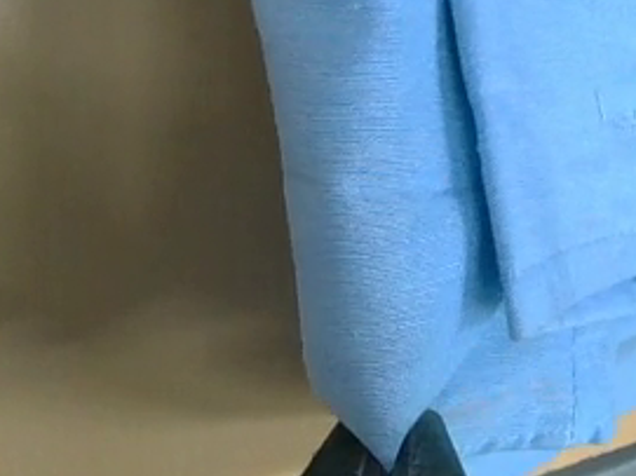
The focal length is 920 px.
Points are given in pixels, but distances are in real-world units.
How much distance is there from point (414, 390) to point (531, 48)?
0.219 ft

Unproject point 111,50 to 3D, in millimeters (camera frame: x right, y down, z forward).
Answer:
(-32, -29, 153)

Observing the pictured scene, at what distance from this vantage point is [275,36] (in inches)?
5.23

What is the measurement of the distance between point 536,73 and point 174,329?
8.3 cm

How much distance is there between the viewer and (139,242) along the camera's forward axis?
0.560 feet

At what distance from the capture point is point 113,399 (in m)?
0.18

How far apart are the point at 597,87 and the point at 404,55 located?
2.40 inches

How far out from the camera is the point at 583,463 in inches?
11.34

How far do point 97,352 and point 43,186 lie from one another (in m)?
0.04

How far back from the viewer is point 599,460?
0.29m

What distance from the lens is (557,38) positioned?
166 mm

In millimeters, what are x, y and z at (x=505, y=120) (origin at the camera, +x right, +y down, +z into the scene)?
(32, -20, 155)

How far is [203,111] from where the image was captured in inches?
6.52

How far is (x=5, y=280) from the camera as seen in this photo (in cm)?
16.1

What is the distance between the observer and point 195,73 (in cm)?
16.2

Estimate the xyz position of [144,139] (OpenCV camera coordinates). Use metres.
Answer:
(-0.029, -0.016, 0.162)

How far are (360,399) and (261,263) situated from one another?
62 mm
